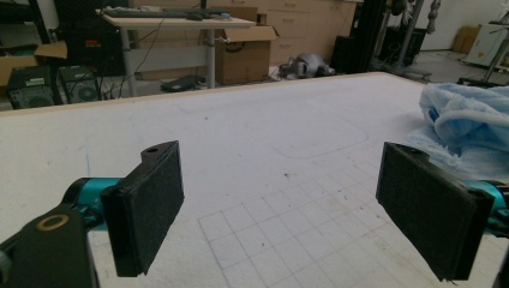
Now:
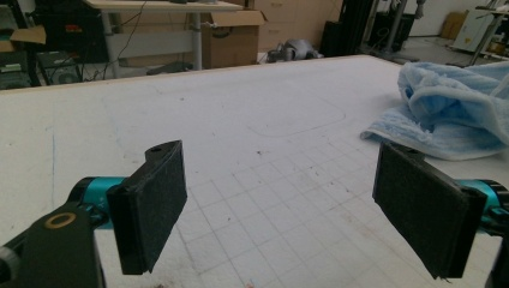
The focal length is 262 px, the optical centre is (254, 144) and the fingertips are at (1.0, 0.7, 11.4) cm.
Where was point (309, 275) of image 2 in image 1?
out of view
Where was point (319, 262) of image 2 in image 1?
out of view
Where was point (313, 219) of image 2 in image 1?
[347, 245]
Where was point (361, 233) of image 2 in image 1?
[397, 262]
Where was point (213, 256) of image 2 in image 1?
[250, 283]
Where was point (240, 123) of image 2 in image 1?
[265, 143]
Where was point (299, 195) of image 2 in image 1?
[330, 220]
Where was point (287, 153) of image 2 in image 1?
[314, 175]
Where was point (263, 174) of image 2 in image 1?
[292, 198]
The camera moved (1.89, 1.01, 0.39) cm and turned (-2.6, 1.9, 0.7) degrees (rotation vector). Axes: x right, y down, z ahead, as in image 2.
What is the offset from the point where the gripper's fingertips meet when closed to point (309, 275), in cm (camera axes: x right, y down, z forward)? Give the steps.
Same point in image 1: out of view, so can't triangulate
Depth: about 15.5 cm
Right of the camera = (x - centre x) * depth / focal length = (309 - 254) * 15.5 / 262 = 3.3 cm
Down from the camera = (y - centre y) * depth / focal length = (275 - 144) * 15.5 / 262 = 7.8 cm
Offset = (right, down, depth) - fingertips = (3.3, 7.8, 15.5) - (1.0, 0.7, 11.4) = (2.3, 7.1, 4.1) cm
Is that point where the fingertips would close? no
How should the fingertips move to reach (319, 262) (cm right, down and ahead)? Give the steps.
Same point in image 1: out of view, so can't triangulate
Depth: about 16.3 cm
Right of the camera = (x - centre x) * depth / focal length = (319 - 254) * 16.3 / 262 = 4.0 cm
Down from the camera = (y - centre y) * depth / focal length = (262 - 144) * 16.3 / 262 = 7.3 cm
Offset = (right, down, depth) - fingertips = (4.0, 7.3, 16.3) - (1.0, 0.7, 11.4) = (3.0, 6.6, 4.9) cm
Is that point where the fingertips would close? no
